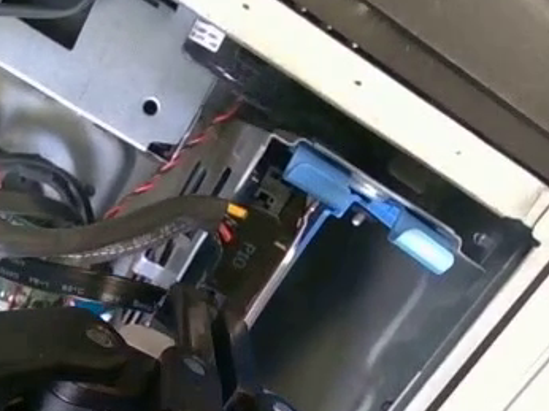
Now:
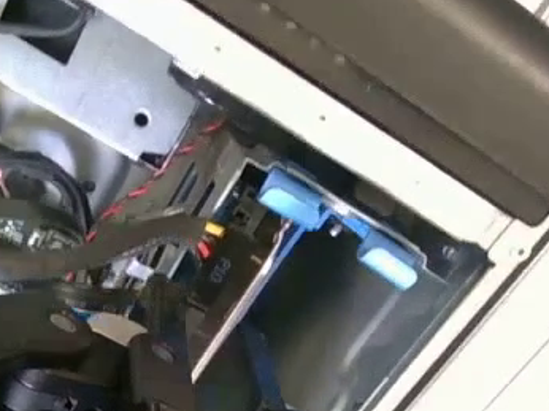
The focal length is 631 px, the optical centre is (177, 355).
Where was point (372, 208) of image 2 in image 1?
[405, 185]
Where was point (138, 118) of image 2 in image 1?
[147, 105]
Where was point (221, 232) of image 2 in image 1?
[243, 214]
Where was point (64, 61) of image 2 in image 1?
[69, 46]
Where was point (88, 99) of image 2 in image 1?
[93, 86]
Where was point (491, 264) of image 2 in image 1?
[535, 243]
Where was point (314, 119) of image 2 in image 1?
[349, 84]
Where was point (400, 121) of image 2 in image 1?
[440, 86]
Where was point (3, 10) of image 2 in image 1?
out of view
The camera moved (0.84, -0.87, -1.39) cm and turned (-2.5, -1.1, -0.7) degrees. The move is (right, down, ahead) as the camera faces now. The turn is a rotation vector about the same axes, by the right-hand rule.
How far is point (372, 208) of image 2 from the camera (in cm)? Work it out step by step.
In image 1: (405, 185)
Lens distortion: small
Corrected for the turn = (405, 185) rotated by (2.5, 1.1, 0.7) degrees = (424, 157)
Parallax in x = 424 - 372 = 52 px
Pixels from centre = 424 - 177 = 247 px
Depth = (focal length × move right - pixels from centre × move ahead) / parallax = (631 × 0.84 - 247 × (-1.39)) / 52 = (530.04 - (-343.33)) / 52 = 873.37 / 52 = 16.8 cm
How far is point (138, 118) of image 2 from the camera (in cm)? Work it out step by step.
In image 1: (147, 105)
Lens distortion: small
Corrected for the turn = (147, 105) rotated by (2.5, 1.1, 0.7) degrees = (162, 72)
Parallax in y = 72 - 118 = -46 px
Pixels from centre = 72 - 355 = -283 px
Depth = (focal length × move down - pixels from centre × move ahead) / parallax = (631 × (-0.87) - (-283) × (-1.39)) / (-46) = (-548.97 - 393.37) / (-46) = -942.34 / (-46) = 20.5 cm
